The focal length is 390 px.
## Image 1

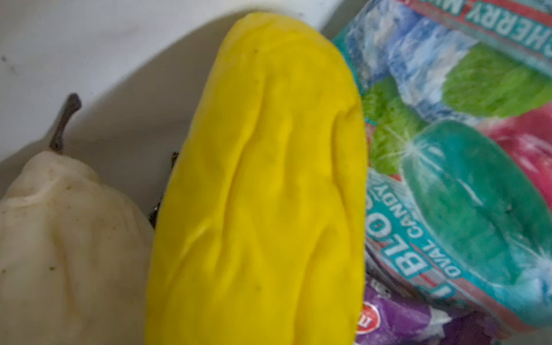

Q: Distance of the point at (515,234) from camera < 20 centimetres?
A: yes
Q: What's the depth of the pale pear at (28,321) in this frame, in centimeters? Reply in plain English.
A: In camera coordinates, the pale pear at (28,321) has a depth of 10.1 centimetres.
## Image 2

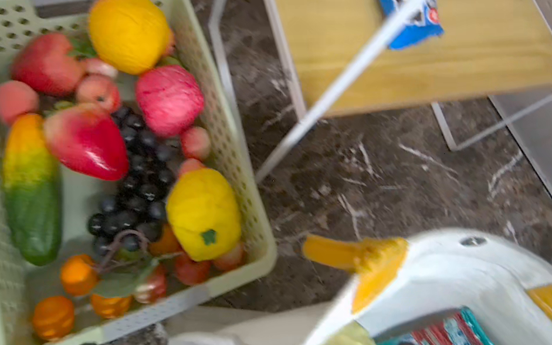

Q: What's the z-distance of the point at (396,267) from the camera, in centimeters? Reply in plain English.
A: From where the picture was taken, the point at (396,267) is about 22.0 centimetres away.
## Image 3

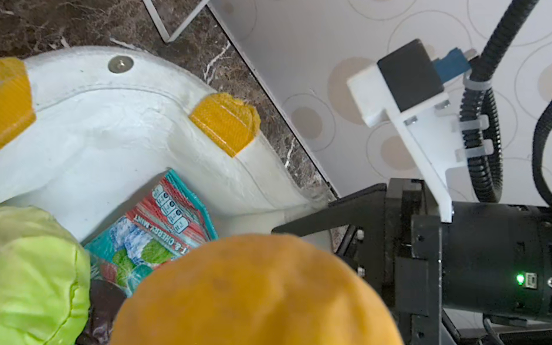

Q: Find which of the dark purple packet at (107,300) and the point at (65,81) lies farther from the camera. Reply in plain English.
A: Checking the dark purple packet at (107,300) against the point at (65,81), the farther from the camera turns out to be the dark purple packet at (107,300).
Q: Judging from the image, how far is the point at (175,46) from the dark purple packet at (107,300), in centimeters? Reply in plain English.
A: The vector from the point at (175,46) to the dark purple packet at (107,300) has a length of 33.2 centimetres.
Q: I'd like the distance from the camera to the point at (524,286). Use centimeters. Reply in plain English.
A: The distance from the camera to the point at (524,286) is 20.4 centimetres.
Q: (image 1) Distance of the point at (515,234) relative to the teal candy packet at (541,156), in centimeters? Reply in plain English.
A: Between the teal candy packet at (541,156) and the point at (515,234), the distance is 2.3 centimetres.
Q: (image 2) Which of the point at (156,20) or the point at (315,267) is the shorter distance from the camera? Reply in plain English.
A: Weighing the point at (156,20) against the point at (315,267) for camera distance, the nearer is the point at (156,20).
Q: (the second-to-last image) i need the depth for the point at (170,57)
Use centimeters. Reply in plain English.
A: The photo places the point at (170,57) at a depth of 41.6 centimetres.
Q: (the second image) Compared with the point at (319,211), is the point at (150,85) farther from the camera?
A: no
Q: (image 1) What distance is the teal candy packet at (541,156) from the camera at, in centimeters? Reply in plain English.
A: The teal candy packet at (541,156) lies at roughly 10.3 centimetres from the camera.
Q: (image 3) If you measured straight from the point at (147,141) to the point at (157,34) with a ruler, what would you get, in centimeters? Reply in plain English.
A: As the crow flies, the point at (147,141) to the point at (157,34) is 27.9 centimetres.
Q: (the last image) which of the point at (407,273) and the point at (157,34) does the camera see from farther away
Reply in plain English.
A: When the point at (407,273) and the point at (157,34) are compared by camera distance, the farther is the point at (157,34).
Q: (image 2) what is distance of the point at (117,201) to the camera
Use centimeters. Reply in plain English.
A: The point at (117,201) is at a depth of 34.6 centimetres.
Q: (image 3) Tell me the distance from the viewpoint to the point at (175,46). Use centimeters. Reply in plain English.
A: The point at (175,46) sits 50.6 centimetres from the camera.
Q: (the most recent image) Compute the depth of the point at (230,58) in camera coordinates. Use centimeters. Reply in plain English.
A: The point at (230,58) sits 57.1 centimetres from the camera.
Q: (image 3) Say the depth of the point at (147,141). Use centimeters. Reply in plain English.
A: Relative to the camera, the point at (147,141) sits at a depth of 26.4 centimetres.
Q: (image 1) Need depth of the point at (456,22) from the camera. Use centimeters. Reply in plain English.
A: The estimated depth of the point at (456,22) from the camera is 10.4 centimetres.
